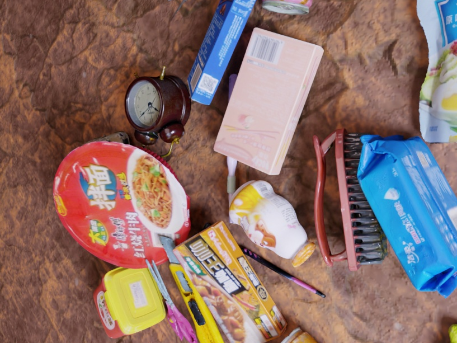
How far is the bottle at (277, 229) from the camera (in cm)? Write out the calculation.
Edges: (236, 189), (308, 259)
Actual span parallel to the image plane ≈ 11.6 cm
Span in pixels = √((308 − 236)² + (259 − 189)²) = 100 px
Focal length ≈ 510 px
Distance from the camera = focal length × actual span / span in pixels = 510 × 11.6 / 100 = 59.2 cm
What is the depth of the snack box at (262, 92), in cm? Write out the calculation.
Edges: (290, 37), (246, 165)
Actual span parallel to the image plane ≈ 16.0 cm
Span in pixels = √((290 − 246)² + (165 − 37)²) = 135 px
Distance from the camera = focal length × actual span / span in pixels = 510 × 16.0 / 135 = 60.4 cm
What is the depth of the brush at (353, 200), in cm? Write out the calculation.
Edges: (326, 137), (359, 267)
Actual span parallel to the image plane ≈ 14.2 cm
Span in pixels = √((359 − 326)² + (267 − 137)²) = 134 px
Distance from the camera = focal length × actual span / span in pixels = 510 × 14.2 / 134 = 54.0 cm
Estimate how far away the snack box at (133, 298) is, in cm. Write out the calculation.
Edges: (115, 268), (140, 331)
Actual span parallel to the image plane ≈ 9.7 cm
Span in pixels = √((140 − 115)² + (331 − 268)²) = 68 px
Distance from the camera = focal length × actual span / span in pixels = 510 × 9.7 / 68 = 72.8 cm
